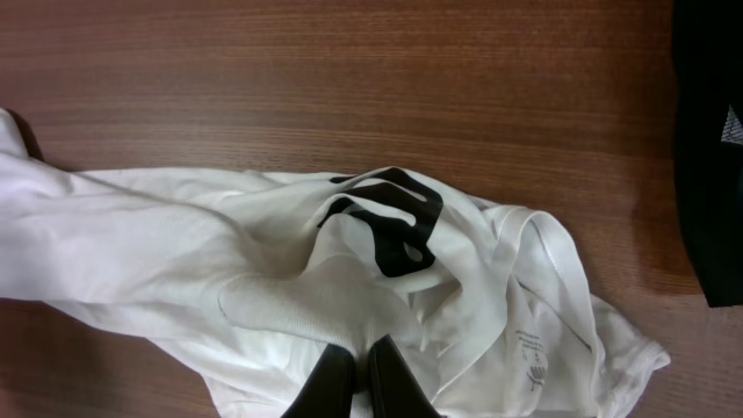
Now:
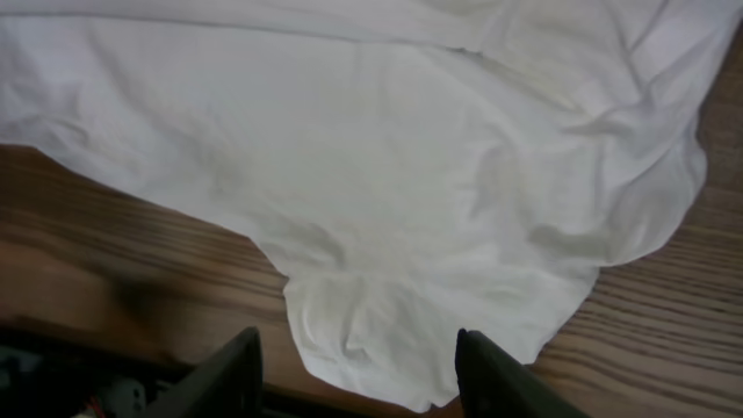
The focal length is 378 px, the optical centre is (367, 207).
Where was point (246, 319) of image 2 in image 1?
out of view
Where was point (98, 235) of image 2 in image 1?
out of view
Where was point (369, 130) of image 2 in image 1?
out of view
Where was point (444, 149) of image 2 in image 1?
out of view
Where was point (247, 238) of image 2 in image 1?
out of view
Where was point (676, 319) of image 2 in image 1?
out of view
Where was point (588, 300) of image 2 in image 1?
out of view
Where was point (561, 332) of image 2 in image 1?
out of view
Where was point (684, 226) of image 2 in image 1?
out of view
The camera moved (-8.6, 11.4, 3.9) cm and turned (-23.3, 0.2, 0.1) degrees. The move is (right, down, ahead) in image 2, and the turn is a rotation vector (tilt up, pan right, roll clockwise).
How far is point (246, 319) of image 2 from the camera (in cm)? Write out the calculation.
Same point in image 1: out of view, so can't triangulate
Estimated depth ≈ 34.7 cm
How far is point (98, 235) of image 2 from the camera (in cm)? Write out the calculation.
Same point in image 1: out of view, so can't triangulate
Estimated depth ≈ 35.4 cm
